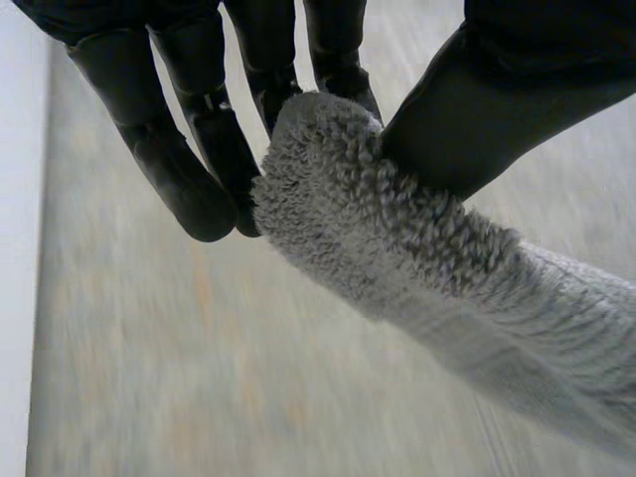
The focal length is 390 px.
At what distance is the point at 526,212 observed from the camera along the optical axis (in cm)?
67.3

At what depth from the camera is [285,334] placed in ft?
1.775

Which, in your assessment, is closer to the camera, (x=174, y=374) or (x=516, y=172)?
(x=174, y=374)

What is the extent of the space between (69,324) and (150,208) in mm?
199

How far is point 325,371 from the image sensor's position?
20.67 inches

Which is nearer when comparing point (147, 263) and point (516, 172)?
point (147, 263)

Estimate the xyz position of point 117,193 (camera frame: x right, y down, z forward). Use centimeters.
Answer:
(-31.8, -7.7, 61.4)

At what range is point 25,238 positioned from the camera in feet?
1.835

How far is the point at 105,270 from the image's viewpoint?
0.560 meters

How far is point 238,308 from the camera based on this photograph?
0.551 metres

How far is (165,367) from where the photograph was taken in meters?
0.513

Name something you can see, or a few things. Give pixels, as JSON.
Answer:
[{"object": "towel", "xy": [397, 229]}]

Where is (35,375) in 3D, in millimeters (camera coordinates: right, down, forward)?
(-367, 173, 500)

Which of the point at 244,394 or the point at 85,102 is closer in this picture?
the point at 244,394

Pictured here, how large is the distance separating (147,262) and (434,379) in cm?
44.1

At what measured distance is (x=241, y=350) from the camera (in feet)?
1.733

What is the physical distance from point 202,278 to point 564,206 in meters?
0.623

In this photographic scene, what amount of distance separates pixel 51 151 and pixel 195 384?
1.495 ft
